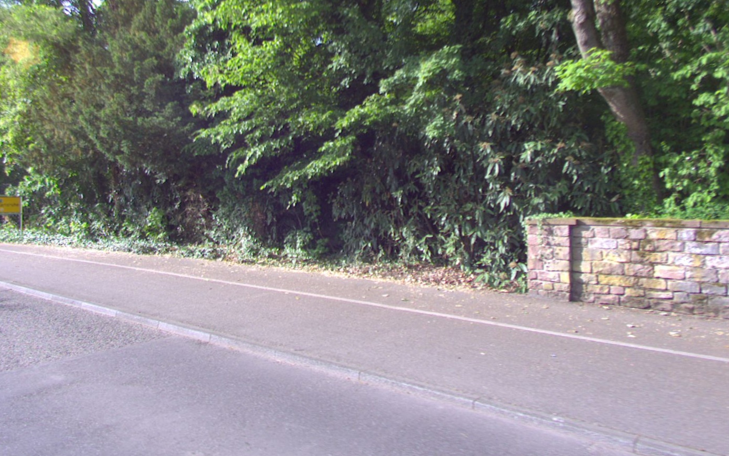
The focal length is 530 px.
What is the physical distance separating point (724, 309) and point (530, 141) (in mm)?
3797

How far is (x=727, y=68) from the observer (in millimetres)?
8351

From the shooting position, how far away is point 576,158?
8884 mm

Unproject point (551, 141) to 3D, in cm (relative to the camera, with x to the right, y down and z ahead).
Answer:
(286, -131, 845)

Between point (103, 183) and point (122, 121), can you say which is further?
point (103, 183)

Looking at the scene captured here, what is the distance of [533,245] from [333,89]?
6.55 meters

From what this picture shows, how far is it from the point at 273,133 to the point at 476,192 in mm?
4031

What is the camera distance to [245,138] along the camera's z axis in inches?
475

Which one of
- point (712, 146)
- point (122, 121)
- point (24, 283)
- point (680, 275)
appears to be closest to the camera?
point (680, 275)

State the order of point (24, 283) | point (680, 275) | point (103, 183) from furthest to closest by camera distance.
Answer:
point (103, 183), point (24, 283), point (680, 275)

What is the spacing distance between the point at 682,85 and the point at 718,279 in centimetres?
290

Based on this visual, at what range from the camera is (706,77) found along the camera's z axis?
8.56 m

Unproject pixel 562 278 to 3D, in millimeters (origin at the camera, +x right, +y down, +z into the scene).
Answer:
(2849, 693, 8100)

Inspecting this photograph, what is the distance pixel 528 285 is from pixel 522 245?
640mm

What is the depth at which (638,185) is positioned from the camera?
8602mm

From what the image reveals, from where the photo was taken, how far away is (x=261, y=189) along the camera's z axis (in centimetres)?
1233

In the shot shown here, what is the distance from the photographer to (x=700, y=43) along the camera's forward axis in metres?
8.97

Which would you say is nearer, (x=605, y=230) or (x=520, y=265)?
(x=605, y=230)

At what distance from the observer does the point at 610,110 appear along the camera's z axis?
866cm

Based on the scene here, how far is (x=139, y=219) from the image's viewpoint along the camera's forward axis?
51.2 feet

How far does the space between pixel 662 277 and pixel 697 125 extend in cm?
276

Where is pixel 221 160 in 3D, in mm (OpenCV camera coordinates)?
(-3741, -1721, 13373)

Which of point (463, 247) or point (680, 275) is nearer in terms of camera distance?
point (680, 275)
